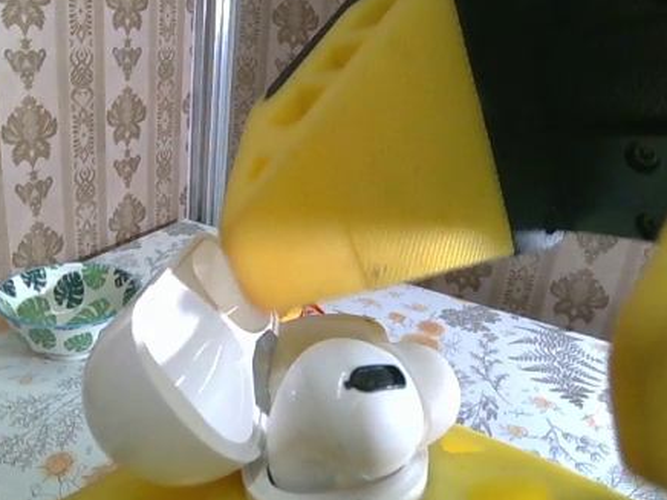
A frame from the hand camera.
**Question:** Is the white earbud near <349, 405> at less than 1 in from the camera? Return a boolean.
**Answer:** False

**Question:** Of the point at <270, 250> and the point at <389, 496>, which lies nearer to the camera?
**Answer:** The point at <389, 496>.

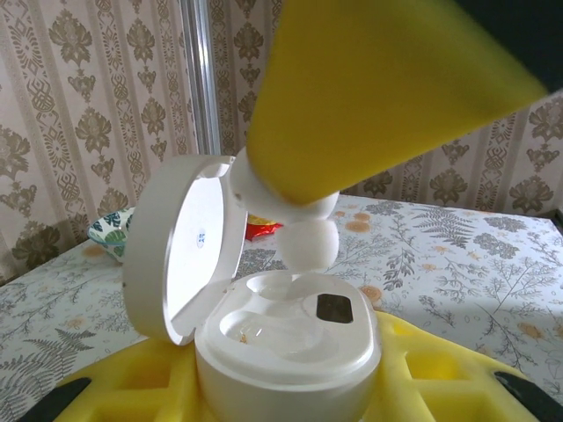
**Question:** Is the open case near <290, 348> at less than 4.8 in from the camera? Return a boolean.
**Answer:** True

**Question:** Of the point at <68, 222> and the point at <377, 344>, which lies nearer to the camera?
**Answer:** The point at <377, 344>.

